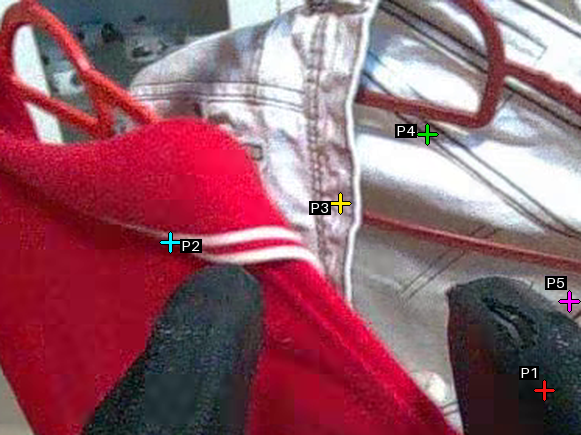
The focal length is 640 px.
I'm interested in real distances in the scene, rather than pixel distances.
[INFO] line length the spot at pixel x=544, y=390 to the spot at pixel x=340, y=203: 203mm
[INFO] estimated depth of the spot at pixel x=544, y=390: 66mm
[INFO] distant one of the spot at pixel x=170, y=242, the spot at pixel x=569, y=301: the spot at pixel x=569, y=301
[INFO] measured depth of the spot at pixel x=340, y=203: 267mm
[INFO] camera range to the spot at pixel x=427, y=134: 279mm
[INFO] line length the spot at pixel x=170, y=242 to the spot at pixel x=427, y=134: 153mm
